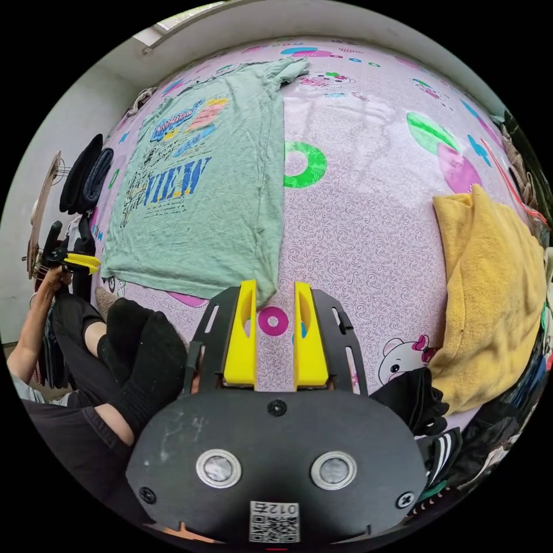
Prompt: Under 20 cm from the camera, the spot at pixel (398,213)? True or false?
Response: false

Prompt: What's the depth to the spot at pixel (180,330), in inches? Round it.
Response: Approximately 14 in.

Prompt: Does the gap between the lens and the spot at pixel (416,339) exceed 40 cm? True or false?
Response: false

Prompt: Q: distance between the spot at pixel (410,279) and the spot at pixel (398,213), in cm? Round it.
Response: approx 13 cm

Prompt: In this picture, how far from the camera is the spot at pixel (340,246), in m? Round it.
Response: Approximately 0.27 m.

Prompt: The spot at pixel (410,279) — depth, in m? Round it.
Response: I'd estimate 0.24 m.

